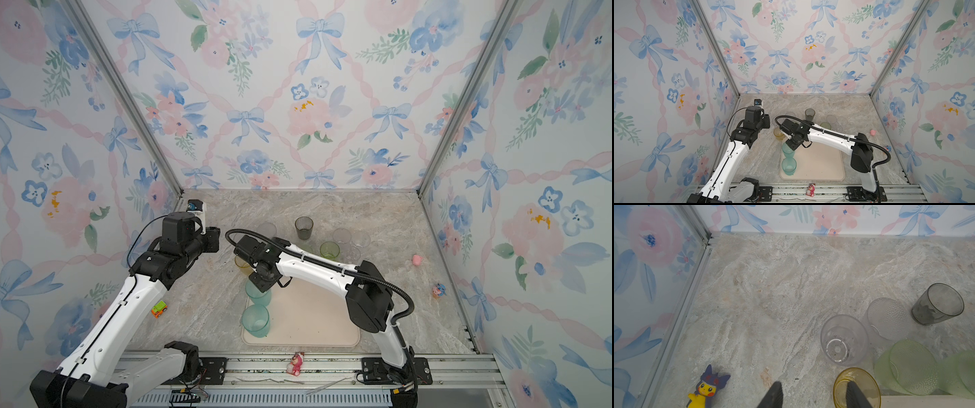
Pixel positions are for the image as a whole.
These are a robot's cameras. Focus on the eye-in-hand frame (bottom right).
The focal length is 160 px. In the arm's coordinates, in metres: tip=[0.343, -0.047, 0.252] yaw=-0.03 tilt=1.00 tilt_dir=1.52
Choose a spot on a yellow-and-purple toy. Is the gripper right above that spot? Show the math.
Yellow-and-purple toy: pixel (705, 390)
Spot straight below the gripper: (810, 395)
Gap right in the image ≈ -0.185 m
Gap up in the image ≈ 0.008 m
Image right, in the arm's axes = (cos(yaw), sin(yaw)) = (cos(-0.03), sin(-0.03)) = (1.000, -0.030)
Image up, in the arm's axes = (-sin(yaw), cos(yaw)) = (0.030, 1.000)
Move = gap right · image right + gap up · image up = -0.185 · (1.000, -0.030) + 0.008 · (0.030, 1.000) = (-0.185, 0.014) m
New position = tip + move = (0.343, -0.047) + (-0.185, 0.014) = (0.158, -0.033) m
Distance to move = √((-0.185)² + 0.014²) = 0.186 m
Lined up (within 0.02 m)? 0.186 ≥ 0.02, so no
